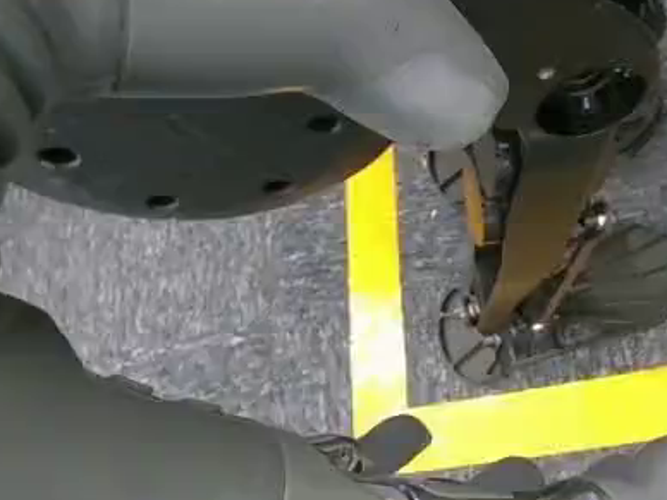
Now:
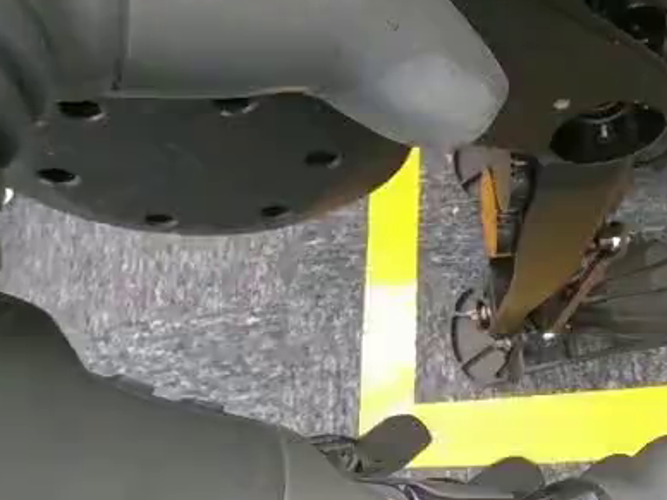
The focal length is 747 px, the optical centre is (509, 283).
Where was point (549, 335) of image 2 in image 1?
[538, 327]
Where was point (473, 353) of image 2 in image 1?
[463, 352]
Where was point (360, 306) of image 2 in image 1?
[345, 317]
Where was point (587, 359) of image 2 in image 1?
[576, 348]
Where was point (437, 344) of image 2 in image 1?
[426, 347]
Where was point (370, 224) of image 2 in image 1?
[349, 233]
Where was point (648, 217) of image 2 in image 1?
[627, 203]
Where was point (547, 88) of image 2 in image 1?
[529, 55]
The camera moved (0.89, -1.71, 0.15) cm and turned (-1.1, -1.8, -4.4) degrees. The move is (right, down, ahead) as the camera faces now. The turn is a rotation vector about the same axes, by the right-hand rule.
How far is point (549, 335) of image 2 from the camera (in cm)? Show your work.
Match in image 1: (538, 327)
Lens distortion: small
Without the rotation = (538, 327) rotated by (1.1, 1.8, 4.4) degrees = (559, 316)
Parallax in y = 316 − 335 = -19 px
Pixels from centre = 316 − 283 = 33 px
Depth = (focal length × move down − pixels from centre × move ahead) ÷ parallax = (747 × (-1.71) − 33 × 0.15) ÷ (-19) = (-1277.37 − 4.95) ÷ (-19) = -1282.32 ÷ (-19) = 67.5 cm
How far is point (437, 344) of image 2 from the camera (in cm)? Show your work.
Match in image 1: (426, 347)
Lens distortion: small
Without the rotation = (426, 347) rotated by (1.1, 1.8, 4.4) degrees = (446, 327)
Parallax in y = 327 − 344 = -17 px
Pixels from centre = 327 − 283 = 44 px
Depth = (focal length × move down − pixels from centre × move ahead) ÷ parallax = (747 × (-1.71) − 44 × 0.15) ÷ (-17) = (-1277.37 − 6.6) ÷ (-17) = -1283.97 ÷ (-17) = 75.5 cm
